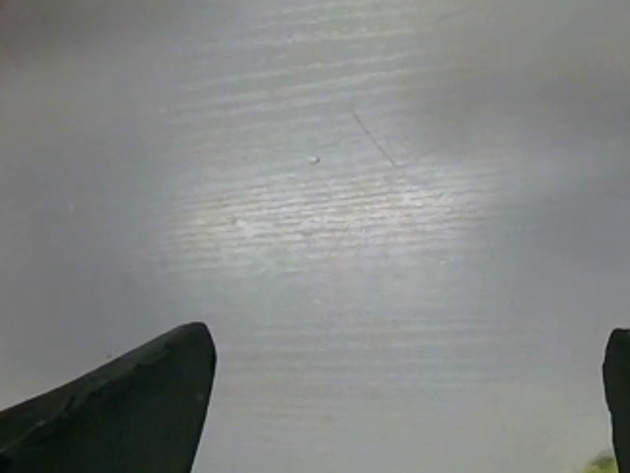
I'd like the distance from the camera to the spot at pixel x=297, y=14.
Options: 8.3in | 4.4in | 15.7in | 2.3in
8.3in

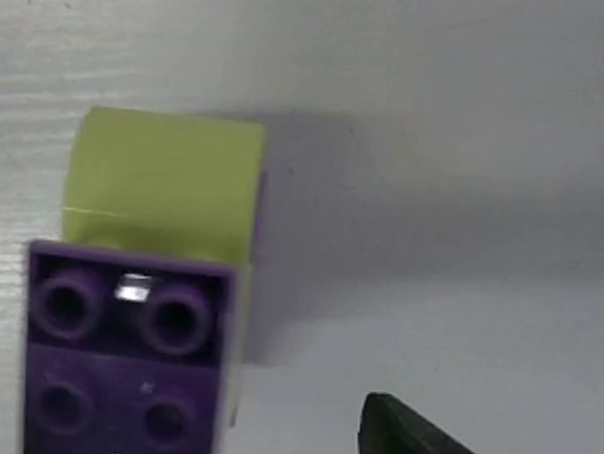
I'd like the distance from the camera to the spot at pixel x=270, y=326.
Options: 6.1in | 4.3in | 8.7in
8.7in

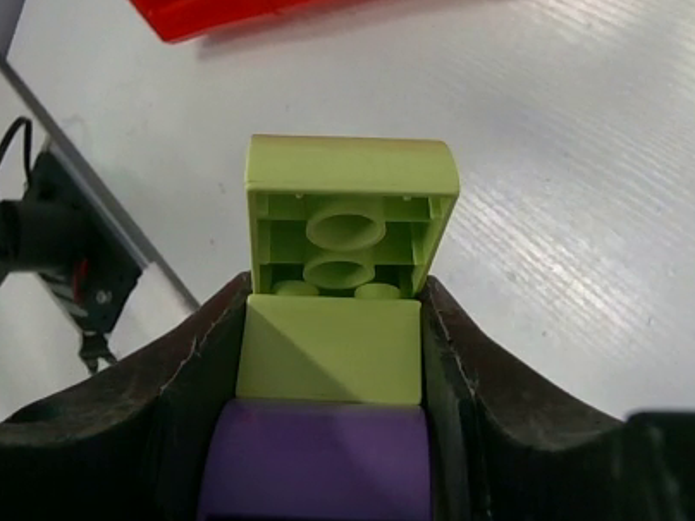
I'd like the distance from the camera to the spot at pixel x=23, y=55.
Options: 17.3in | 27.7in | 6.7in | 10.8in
27.7in

